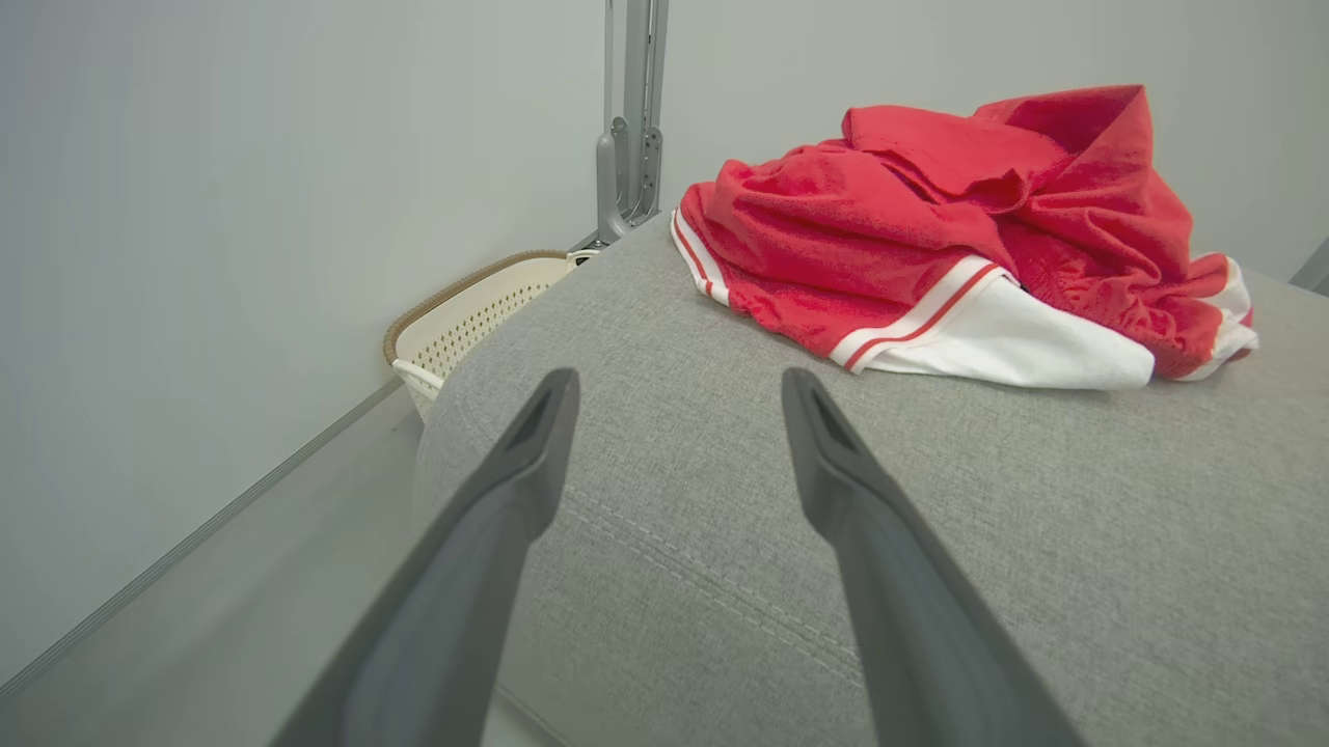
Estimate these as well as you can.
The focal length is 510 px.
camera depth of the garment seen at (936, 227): 234 millimeters
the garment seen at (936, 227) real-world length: 261 millimeters
